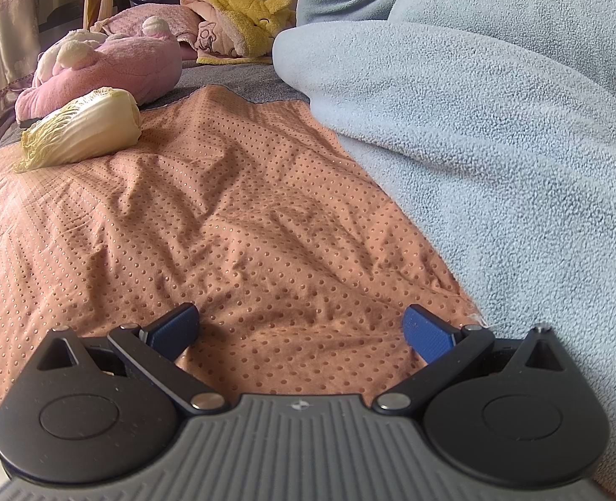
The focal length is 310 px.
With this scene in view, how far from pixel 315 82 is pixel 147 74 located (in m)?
0.318

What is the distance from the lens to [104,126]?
10.37 inches

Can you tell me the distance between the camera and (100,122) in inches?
10.21

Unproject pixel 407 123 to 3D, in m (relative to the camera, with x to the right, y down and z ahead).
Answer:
(0.059, -0.074, 0.167)

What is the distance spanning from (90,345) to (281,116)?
344 mm

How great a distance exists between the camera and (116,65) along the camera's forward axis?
34.6cm

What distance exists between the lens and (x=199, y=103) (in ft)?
1.064

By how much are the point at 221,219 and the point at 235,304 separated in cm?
7.5

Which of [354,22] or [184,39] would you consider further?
[184,39]

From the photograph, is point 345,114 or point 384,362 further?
point 345,114

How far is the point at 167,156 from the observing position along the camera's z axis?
263mm

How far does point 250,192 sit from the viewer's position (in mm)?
235

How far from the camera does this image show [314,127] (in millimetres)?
331

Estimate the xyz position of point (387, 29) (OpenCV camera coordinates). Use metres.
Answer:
(0.060, -0.162, 0.185)

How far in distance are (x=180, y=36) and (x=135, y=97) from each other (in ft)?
2.222

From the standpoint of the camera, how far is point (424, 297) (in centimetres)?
15.9

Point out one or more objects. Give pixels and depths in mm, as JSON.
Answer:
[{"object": "orange dotted blanket", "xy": [218, 206], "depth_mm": 222}, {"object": "light blue fleece blanket", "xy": [491, 138], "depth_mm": 125}]

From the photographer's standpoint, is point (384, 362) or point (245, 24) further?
point (245, 24)
